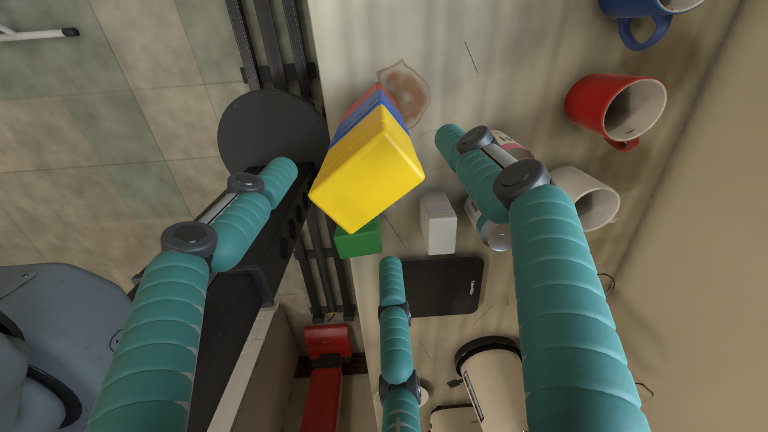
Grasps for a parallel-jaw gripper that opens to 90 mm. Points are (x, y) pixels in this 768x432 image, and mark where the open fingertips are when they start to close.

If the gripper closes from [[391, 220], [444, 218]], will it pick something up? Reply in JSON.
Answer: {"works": false, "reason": "finger_hits_object"}

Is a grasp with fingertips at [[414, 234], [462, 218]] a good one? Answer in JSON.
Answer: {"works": true}

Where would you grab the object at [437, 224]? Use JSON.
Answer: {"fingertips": [[418, 227], [458, 224]]}

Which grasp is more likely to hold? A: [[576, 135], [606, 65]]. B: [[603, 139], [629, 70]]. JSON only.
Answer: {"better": "B", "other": "slips"}

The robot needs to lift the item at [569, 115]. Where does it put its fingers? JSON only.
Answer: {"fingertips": [[597, 138], [638, 71]]}

